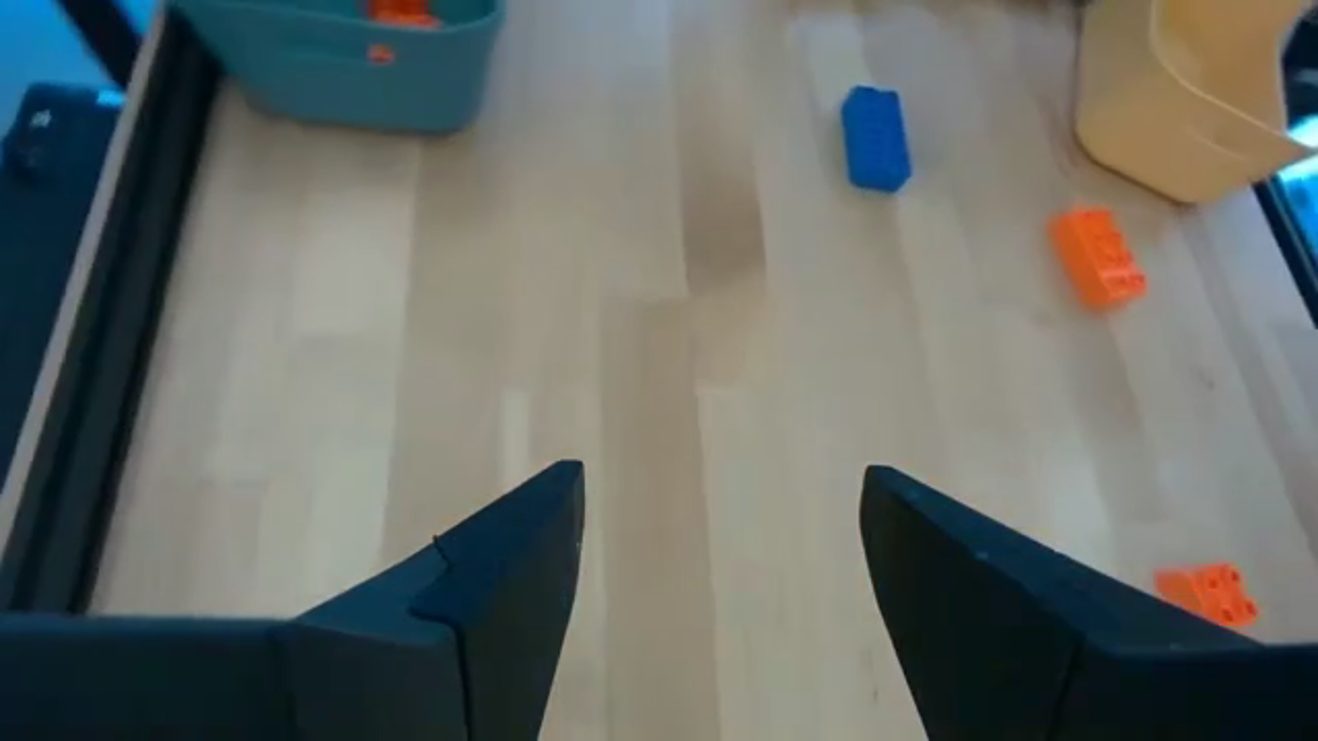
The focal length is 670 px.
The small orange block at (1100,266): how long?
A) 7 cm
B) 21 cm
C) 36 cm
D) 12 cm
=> A)
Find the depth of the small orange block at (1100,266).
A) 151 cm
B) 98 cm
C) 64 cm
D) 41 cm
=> D)
